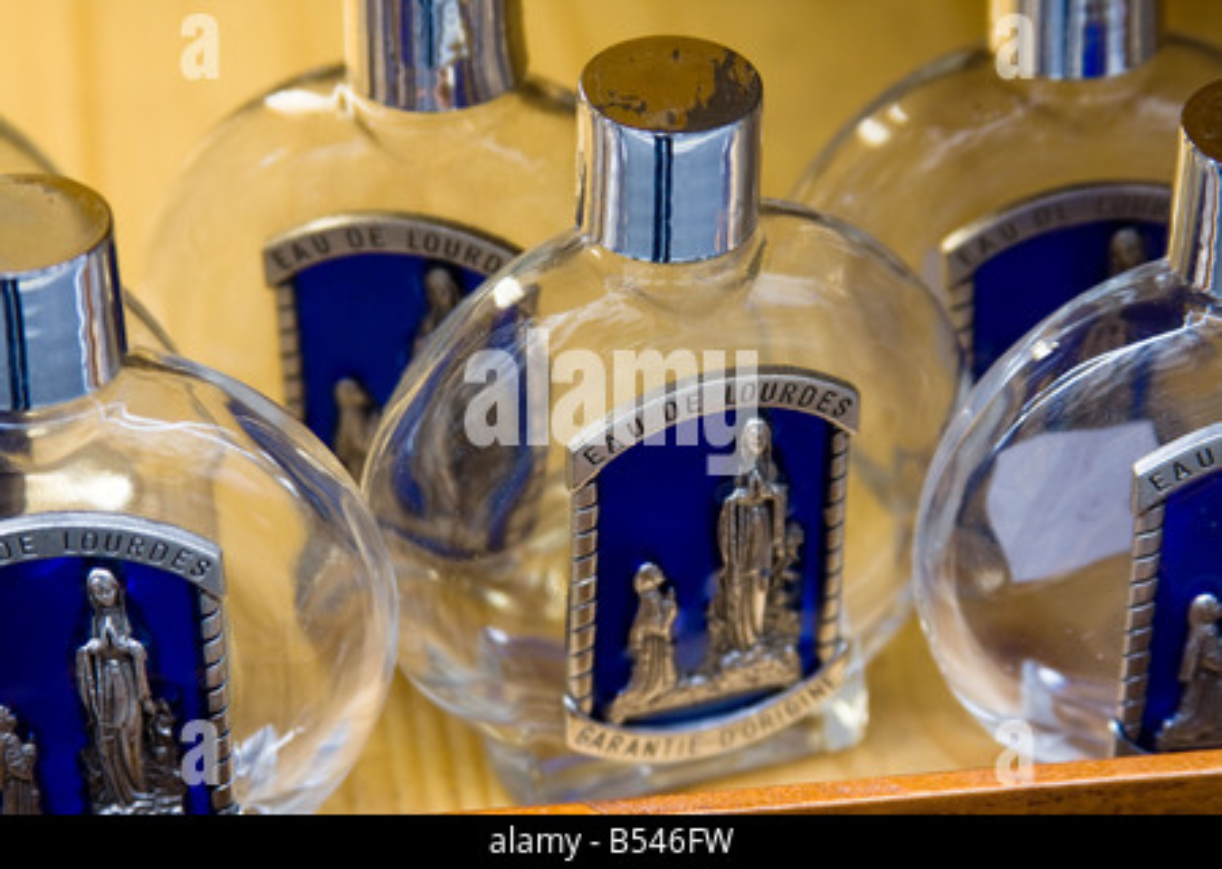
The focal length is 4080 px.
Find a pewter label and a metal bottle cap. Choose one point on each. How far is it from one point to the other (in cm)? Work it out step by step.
Pewter label: pixel (707, 566), depth ≈ 48.5 cm
Metal bottle cap: pixel (669, 150), depth ≈ 45.0 cm
Gap across the image ≈ 4.7 cm
Depth gap = 48.5 − 45.0 = 3.5 cm
Straight-line distance = √(gap across the image² + depth gap²) = √(4.7² + 3.5²) = 5.9 cm
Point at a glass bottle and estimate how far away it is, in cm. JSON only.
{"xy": [663, 457], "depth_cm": 47.7}
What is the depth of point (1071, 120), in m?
0.521
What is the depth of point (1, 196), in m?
0.447
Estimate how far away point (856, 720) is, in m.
0.508
